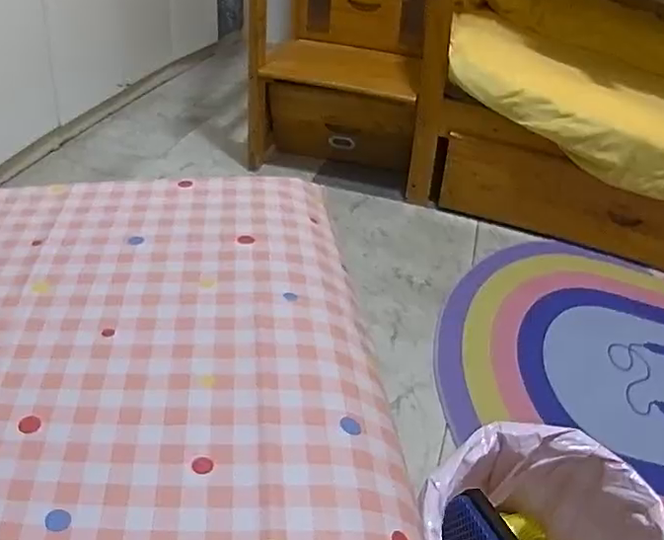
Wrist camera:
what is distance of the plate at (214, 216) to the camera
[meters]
Can't see any plate.

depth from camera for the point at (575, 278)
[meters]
1.34

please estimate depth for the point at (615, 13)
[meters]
2.10

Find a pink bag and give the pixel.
(560, 521)

